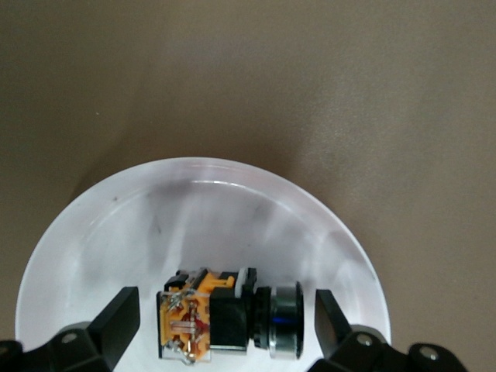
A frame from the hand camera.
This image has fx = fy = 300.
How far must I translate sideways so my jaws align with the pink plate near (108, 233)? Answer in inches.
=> Should be 2.5 in left.
